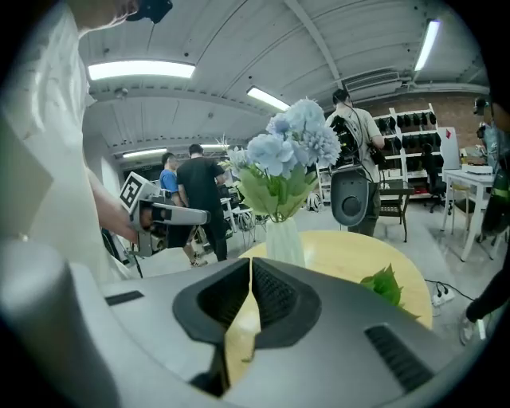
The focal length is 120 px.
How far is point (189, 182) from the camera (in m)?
1.175
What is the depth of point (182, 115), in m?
2.194
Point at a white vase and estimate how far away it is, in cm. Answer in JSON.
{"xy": [284, 247], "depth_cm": 18.9}
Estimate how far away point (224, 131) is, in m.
3.754
